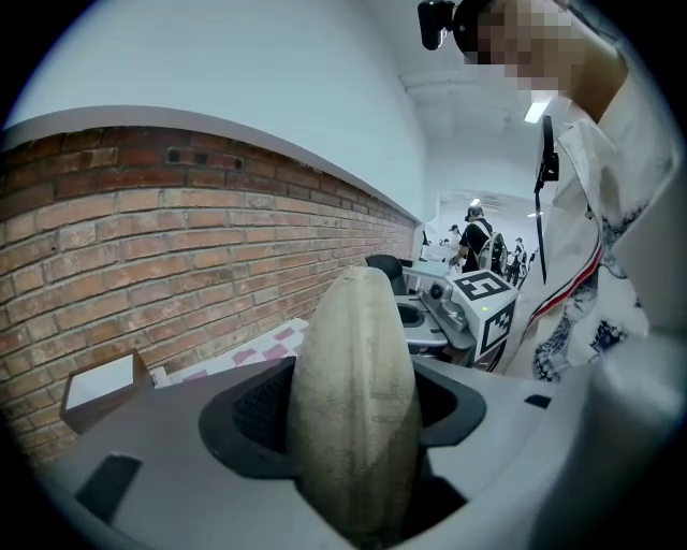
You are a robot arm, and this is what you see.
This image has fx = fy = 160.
Give me the range from the camera to the spot at 347,316.
A. 4 inches
B. 6 inches
C. 12 inches
D. 21 inches
Answer: A
For the log: distance between the spot at 277,355 and the spot at 347,316?
A. 5 inches
B. 42 inches
C. 11 inches
D. 21 inches
Answer: D
Can you tell how far the spot at 353,229 is from the camera?
A. 283 inches
B. 41 inches
C. 148 inches
D. 78 inches
Answer: B
Which is more close to camera, the spot at 428,203 or the spot at 341,365?
A. the spot at 341,365
B. the spot at 428,203
Answer: A
which is nearer, the spot at 467,374 or the spot at 277,355
A. the spot at 467,374
B. the spot at 277,355
Answer: A
Estimate, in the real 3D scene, the distance from the spot at 467,374 to the spot at 404,246.
A. 95 inches
B. 180 inches
Answer: A
distance from camera to the spot at 404,246?
A. 189 inches
B. 130 inches
C. 89 inches
Answer: C
How far from the spot at 341,365 is the spot at 428,203?
A. 255 inches
B. 126 inches
Answer: B
